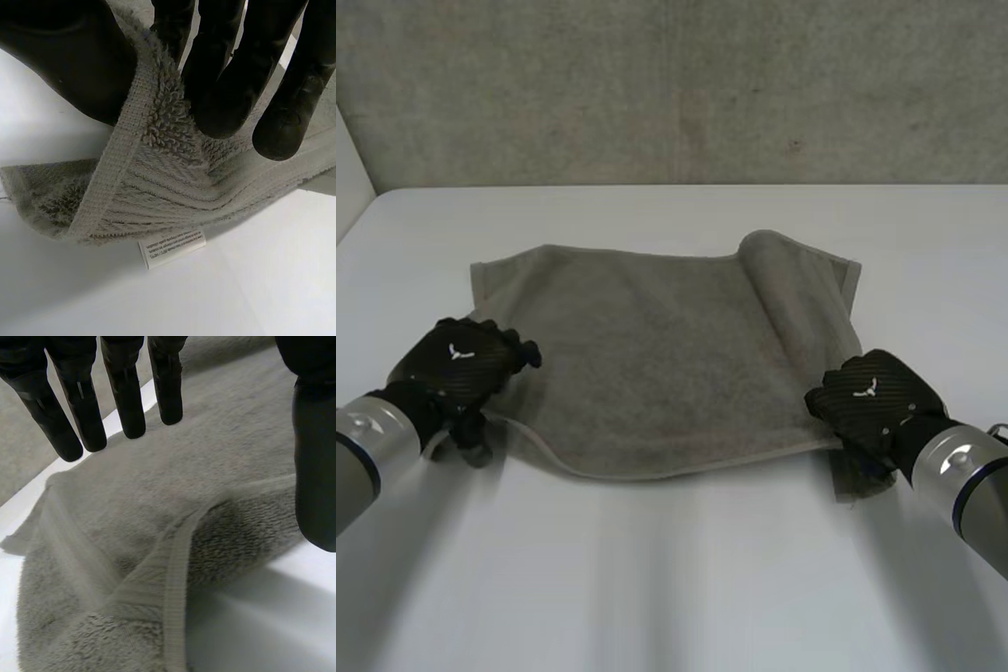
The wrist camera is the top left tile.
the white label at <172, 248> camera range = 17 centimeters.
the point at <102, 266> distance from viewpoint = 15 centimeters.
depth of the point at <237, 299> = 18 centimeters.
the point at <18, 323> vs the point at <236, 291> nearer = The point at <18, 323>.
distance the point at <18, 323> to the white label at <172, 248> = 8 centimeters.
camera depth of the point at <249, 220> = 22 centimeters.
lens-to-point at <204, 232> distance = 19 centimeters.
